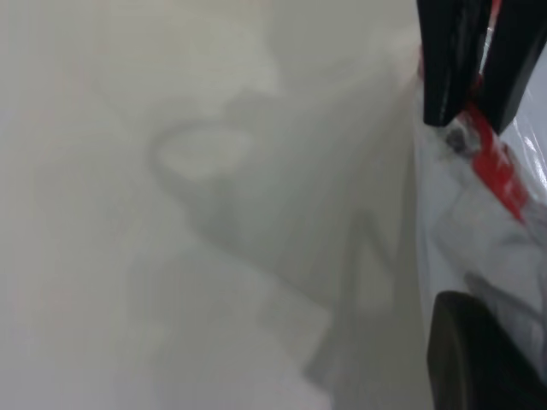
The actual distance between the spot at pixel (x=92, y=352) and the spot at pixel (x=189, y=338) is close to 4.4 cm.
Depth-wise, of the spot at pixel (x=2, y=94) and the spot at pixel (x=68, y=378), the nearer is the spot at pixel (x=68, y=378).
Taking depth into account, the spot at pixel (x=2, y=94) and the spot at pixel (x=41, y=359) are 14.7 cm apart.
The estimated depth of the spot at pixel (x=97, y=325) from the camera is 24.5 cm.
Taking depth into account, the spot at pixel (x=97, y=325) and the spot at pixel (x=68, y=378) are 2.5 cm apart.
